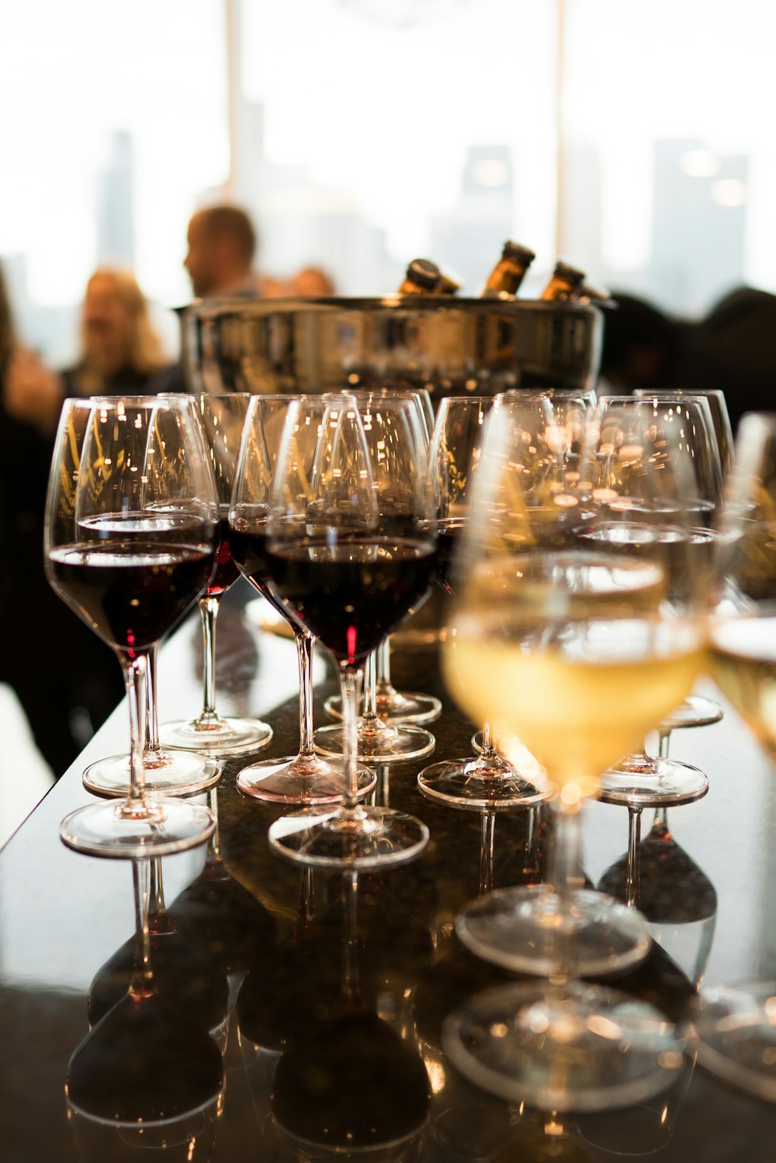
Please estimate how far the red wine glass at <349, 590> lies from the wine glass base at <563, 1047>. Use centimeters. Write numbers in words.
Twenty-two centimetres.
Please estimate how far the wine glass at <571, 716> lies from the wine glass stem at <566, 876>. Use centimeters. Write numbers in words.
Six centimetres.
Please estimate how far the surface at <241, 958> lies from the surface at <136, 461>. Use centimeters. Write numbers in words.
Twenty-four centimetres.
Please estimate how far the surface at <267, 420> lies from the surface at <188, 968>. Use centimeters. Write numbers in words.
Twenty-eight centimetres.
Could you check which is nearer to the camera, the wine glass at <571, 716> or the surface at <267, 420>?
The wine glass at <571, 716>.
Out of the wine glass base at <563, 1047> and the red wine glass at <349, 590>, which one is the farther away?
The red wine glass.
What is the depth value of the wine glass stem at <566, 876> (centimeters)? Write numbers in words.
Sixty-one centimetres.
